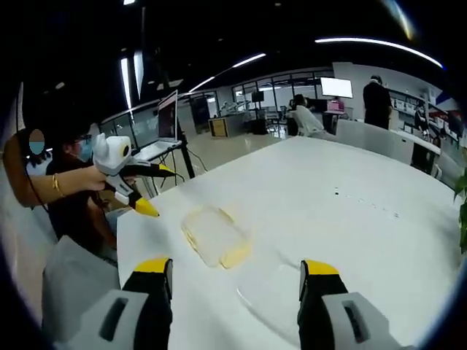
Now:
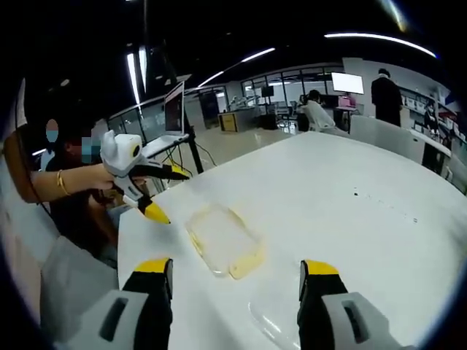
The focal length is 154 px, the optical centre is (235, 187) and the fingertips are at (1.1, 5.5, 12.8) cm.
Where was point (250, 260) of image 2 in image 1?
[239, 252]
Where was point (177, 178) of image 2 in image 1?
[165, 175]
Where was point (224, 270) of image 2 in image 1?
[216, 261]
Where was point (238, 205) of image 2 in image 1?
[228, 205]
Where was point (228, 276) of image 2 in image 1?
[220, 266]
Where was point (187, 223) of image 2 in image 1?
[182, 222]
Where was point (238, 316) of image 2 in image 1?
[230, 302]
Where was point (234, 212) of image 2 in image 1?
[225, 212]
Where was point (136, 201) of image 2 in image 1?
[127, 197]
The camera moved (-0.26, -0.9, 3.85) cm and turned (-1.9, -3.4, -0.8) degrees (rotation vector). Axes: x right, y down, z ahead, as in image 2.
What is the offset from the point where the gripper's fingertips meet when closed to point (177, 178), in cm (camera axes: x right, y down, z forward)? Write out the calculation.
Same point in image 1: (165, 175)
Lens distortion: small
With the camera's turn undone = (165, 175) rotated by (1.9, 3.4, 0.8) degrees = (176, 169)
Disparity in y = 169 − 178 = -9 px, too small to triangulate
Depth ≈ 32.7 cm
Right of the camera ≈ -12.8 cm
Down from the camera ≈ -2.2 cm
From the fingertips = (right, down, depth) − fingertips = (-12.8, -2.2, 32.7) − (1.1, 5.5, 12.8) = (-13.9, -7.7, 19.9) cm
Between the fingers? no
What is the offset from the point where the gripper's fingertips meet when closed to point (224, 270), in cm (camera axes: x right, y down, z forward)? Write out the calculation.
Same point in image 1: (216, 261)
Lens distortion: too large to triangulate
Depth ≈ 23.5 cm
Right of the camera ≈ -1.8 cm
Down from the camera ≈ 14.1 cm
From the fingertips = (right, down, depth) − fingertips = (-1.8, 14.1, 23.5) − (1.1, 5.5, 12.8) = (-2.9, 8.6, 10.7) cm
Between the fingers? no
